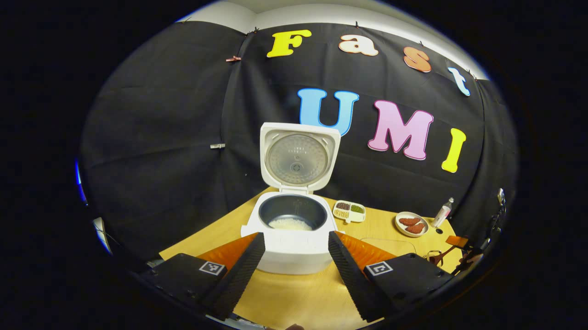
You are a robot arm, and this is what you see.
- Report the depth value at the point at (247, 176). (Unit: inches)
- Close to 37.7 inches.
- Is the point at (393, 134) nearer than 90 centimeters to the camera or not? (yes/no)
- yes
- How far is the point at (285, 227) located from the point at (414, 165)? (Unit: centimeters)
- I'd say 72.6 centimeters.
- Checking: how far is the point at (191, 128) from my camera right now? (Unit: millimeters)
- 646 millimeters or so.
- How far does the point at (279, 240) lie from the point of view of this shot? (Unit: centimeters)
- The depth is 25.1 centimeters.
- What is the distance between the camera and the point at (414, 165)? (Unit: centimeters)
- The point at (414, 165) sits about 59.7 centimeters away.
